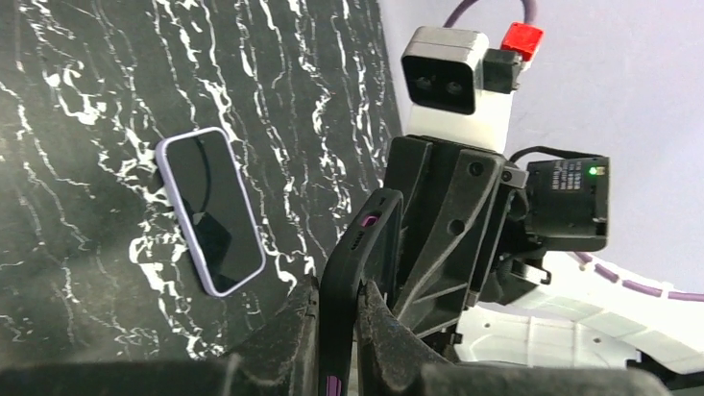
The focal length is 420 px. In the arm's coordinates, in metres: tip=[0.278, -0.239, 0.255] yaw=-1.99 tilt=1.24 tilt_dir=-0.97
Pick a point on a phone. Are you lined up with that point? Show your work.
Phone: pixel (200, 173)
Spot straight below the gripper: (49, 271)
Error right in the picture ~ 0.112 m
Error up in the picture ~ 0.086 m
Picture right, in the arm's axes = (cos(yaw), sin(yaw)) = (cos(-1.99), sin(-1.99)) = (-0.407, -0.913)
Picture up, in the arm's axes = (-sin(yaw), cos(yaw)) = (0.913, -0.407)
Move = error right * picture right + error up * picture up = 0.112 * (-0.407, -0.913) + 0.086 * (0.913, -0.407) = (0.033, -0.137) m
Target = tip + move = (0.278, -0.239) + (0.033, -0.137) = (0.311, -0.376) m
Distance to move = sqrt(0.033**2 + (-0.137)**2) = 0.141 m
Lined up (within 0.02 m)? 0.141 >= 0.02, so no
